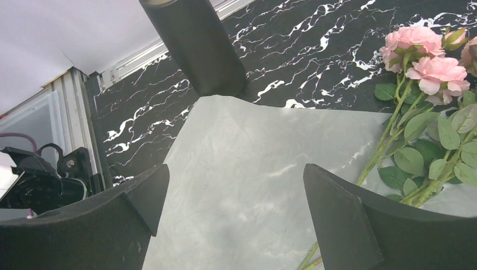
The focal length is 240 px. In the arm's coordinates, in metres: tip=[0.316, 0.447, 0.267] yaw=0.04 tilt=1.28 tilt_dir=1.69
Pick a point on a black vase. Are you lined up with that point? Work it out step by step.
Black vase: pixel (184, 19)
Spot straight below the gripper: (276, 209)
Offset right in the picture: about -0.073 m
Offset up in the picture: about 0.198 m
Picture right, in the arm's axes = (cos(yaw), sin(yaw)) = (cos(0.04), sin(0.04)) = (0.999, 0.040)
Picture up, in the arm's axes = (-sin(yaw), cos(yaw)) = (-0.040, 0.999)
Move = offset right * picture right + offset up * picture up = -0.073 * (0.999, 0.040) + 0.198 * (-0.040, 0.999) = (-0.081, 0.195) m
New position = tip + move = (0.316, 0.447) + (-0.081, 0.195) = (0.235, 0.642) m
Distance to move = sqrt((-0.081)^2 + 0.195^2) = 0.211 m
Lined up (within 0.02 m)? 0.211 >= 0.02, so no
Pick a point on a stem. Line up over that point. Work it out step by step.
Stem: pixel (310, 254)
Spot straight below the gripper: (276, 209)
Offset right in the picture: about 0.044 m
Offset up in the picture: about -0.061 m
Picture right, in the arm's axes = (cos(yaw), sin(yaw)) = (cos(0.04), sin(0.04)) = (0.999, 0.040)
Picture up, in the arm's axes = (-sin(yaw), cos(yaw)) = (-0.040, 0.999)
Move = offset right * picture right + offset up * picture up = 0.044 * (0.999, 0.040) + (-0.061) * (-0.040, 0.999) = (0.046, -0.059) m
New position = tip + move = (0.316, 0.447) + (0.046, -0.059) = (0.362, 0.388) m
Distance to move = sqrt(0.046^2 + (-0.059)^2) = 0.075 m
Lined up already (within 0.02 m)? 0.075 >= 0.02, so no
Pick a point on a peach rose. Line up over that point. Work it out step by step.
Peach rose: pixel (437, 71)
Spot straight below the gripper: (276, 209)
Offset right in the picture: about 0.226 m
Offset up in the picture: about 0.156 m
Picture right, in the arm's axes = (cos(yaw), sin(yaw)) = (cos(0.04), sin(0.04)) = (0.999, 0.040)
Picture up, in the arm's axes = (-sin(yaw), cos(yaw)) = (-0.040, 0.999)
Move = offset right * picture right + offset up * picture up = 0.226 * (0.999, 0.040) + 0.156 * (-0.040, 0.999) = (0.220, 0.165) m
New position = tip + move = (0.316, 0.447) + (0.220, 0.165) = (0.536, 0.612) m
Distance to move = sqrt(0.220^2 + 0.165^2) = 0.275 m
Lined up already (within 0.02 m)? 0.275 >= 0.02, so no
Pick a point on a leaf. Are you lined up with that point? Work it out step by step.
Leaf: pixel (393, 175)
Spot straight below the gripper: (276, 209)
Offset right in the picture: about 0.167 m
Offset up in the picture: about 0.038 m
Picture right, in the arm's axes = (cos(yaw), sin(yaw)) = (cos(0.04), sin(0.04)) = (0.999, 0.040)
Picture up, in the arm's axes = (-sin(yaw), cos(yaw)) = (-0.040, 0.999)
Move = offset right * picture right + offset up * picture up = 0.167 * (0.999, 0.040) + 0.038 * (-0.040, 0.999) = (0.165, 0.045) m
New position = tip + move = (0.316, 0.447) + (0.165, 0.045) = (0.481, 0.492) m
Distance to move = sqrt(0.165^2 + 0.045^2) = 0.171 m
Lined up (within 0.02 m)? 0.171 >= 0.02, so no
